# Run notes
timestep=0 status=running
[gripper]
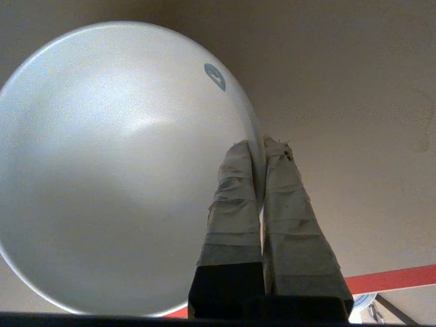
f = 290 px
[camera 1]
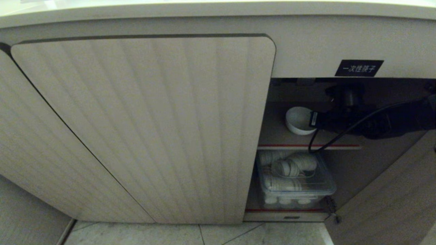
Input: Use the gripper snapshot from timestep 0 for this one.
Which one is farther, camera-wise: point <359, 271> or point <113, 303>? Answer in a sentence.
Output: Comparing how far point <359, 271> and point <113, 303> are from the camera, the farther is point <359, 271>.
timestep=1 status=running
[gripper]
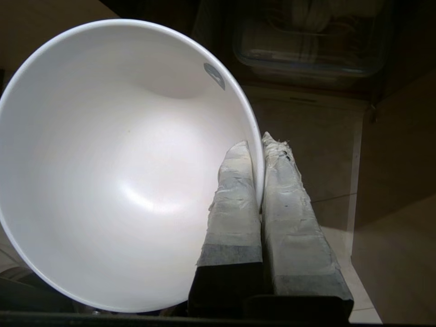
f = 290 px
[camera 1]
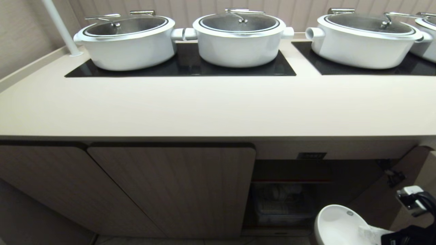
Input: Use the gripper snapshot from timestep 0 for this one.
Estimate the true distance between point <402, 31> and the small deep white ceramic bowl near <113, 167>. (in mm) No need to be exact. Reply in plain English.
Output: Straight-line distance, point <402, 31> to the small deep white ceramic bowl near <113, 167>: 189 millimetres.
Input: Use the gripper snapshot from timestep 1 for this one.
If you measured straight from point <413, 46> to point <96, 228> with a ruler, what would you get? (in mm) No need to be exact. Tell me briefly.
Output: The Euclidean distance from point <413, 46> to point <96, 228> measures 533 millimetres.
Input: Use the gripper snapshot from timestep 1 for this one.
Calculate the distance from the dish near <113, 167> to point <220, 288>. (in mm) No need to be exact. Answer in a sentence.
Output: In the real scene, the dish near <113, 167> and point <220, 288> are separated by 114 millimetres, point to point.
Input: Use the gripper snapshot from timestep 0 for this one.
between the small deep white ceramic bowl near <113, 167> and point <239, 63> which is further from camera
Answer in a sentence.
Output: Comparing point <239, 63> and the small deep white ceramic bowl near <113, 167>, the more distant object is point <239, 63>.
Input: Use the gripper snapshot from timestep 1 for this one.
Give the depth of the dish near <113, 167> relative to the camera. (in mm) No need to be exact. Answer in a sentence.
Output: From where the picture was taken, the dish near <113, 167> is about 164 millimetres away.
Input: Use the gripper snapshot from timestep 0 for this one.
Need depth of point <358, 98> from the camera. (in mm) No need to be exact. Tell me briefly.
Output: Looking through the camera, point <358, 98> is about 170 millimetres away.
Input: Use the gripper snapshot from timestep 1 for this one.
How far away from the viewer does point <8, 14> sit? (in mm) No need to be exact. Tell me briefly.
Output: The camera sees point <8, 14> at a depth of 374 millimetres.
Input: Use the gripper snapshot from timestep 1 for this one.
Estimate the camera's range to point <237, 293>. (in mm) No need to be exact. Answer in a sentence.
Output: The distance from the camera to point <237, 293> comes out to 69 millimetres.
